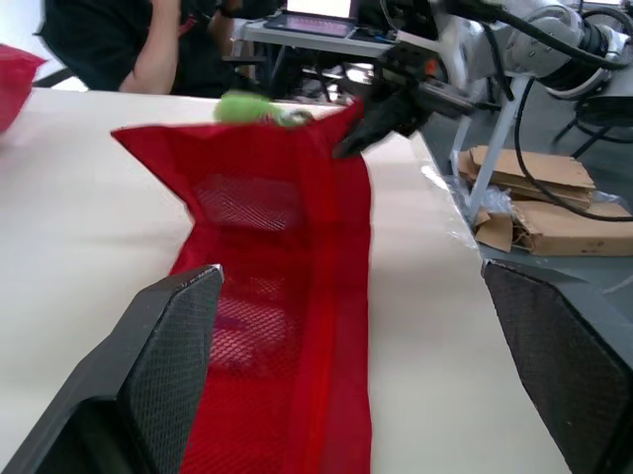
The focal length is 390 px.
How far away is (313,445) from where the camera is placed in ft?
0.757

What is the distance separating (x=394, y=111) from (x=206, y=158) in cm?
13.4

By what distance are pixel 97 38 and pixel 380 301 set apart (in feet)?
2.941

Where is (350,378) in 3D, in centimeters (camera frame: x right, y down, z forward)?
(2.0, 9.4, 26.8)

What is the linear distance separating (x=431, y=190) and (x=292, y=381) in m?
0.311

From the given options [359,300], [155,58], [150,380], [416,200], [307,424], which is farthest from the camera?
[155,58]

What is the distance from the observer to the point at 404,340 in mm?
305

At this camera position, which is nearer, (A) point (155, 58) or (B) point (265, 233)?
(B) point (265, 233)

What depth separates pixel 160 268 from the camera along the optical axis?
0.338 metres

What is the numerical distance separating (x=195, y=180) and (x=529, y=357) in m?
0.260

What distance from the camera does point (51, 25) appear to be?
0.838 meters

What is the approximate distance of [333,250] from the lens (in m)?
0.340

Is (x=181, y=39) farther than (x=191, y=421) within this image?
Yes

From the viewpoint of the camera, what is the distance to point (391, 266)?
369mm

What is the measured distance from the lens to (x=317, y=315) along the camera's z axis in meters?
0.303

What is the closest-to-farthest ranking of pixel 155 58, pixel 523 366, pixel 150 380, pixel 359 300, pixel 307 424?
pixel 150 380
pixel 523 366
pixel 307 424
pixel 359 300
pixel 155 58

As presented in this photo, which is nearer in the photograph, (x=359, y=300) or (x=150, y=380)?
(x=150, y=380)

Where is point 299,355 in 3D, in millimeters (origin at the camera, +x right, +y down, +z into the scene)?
(-15, 80, 276)

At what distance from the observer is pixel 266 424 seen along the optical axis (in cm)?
23.8

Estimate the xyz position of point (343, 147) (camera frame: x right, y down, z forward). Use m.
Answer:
(0.015, -0.062, 0.260)

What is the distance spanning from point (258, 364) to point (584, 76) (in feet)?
1.161

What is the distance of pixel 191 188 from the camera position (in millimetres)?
298

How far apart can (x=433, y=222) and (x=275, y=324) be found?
0.733 ft
